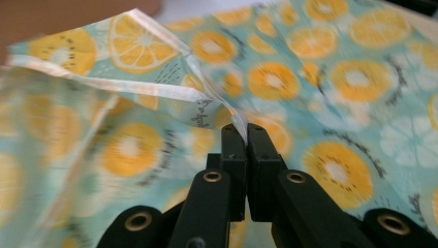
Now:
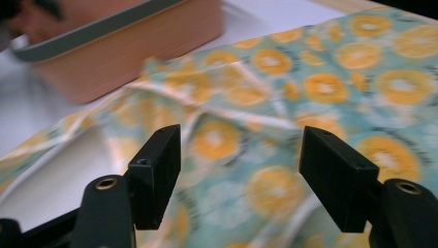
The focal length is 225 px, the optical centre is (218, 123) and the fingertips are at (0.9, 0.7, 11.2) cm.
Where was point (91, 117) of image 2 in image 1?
out of view
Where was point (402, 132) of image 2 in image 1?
[356, 136]
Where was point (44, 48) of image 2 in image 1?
out of view
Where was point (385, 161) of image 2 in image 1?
[337, 173]
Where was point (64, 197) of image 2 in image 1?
out of view
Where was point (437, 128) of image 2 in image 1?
[394, 131]
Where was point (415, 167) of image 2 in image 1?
[369, 181]
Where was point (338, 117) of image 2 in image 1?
[286, 117]
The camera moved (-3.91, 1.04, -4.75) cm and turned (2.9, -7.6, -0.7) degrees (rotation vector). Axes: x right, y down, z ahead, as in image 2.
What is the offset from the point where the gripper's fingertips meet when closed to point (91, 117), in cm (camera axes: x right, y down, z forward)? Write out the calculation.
Match in image 1: out of view, so can't triangulate
Depth by eye ≈ 24.1 cm
Right of the camera = (x - centre x) * depth / focal length = (91 - 218) * 24.1 / 225 = -13.6 cm
Down from the camera = (y - centre y) * depth / focal length = (117 - 123) * 24.1 / 225 = -0.6 cm
From the fingertips = (right, down, depth) - fingertips = (-13.6, -0.6, 24.1) - (0.9, 0.7, 11.2) = (-14.5, -1.3, 12.9) cm
Would the fingertips close on that exact spot? no
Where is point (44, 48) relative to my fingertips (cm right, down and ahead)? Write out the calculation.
Match in image 1: out of view, so can't triangulate
Depth by eye ≈ 21.9 cm
Right of the camera ≈ -17.1 cm
Down from the camera ≈ -7.5 cm
From the fingertips = (right, down, depth) - fingertips = (-17.1, -7.5, 21.9) - (0.9, 0.7, 11.2) = (-18.0, -8.2, 10.7) cm
Would the fingertips close on that exact spot? no
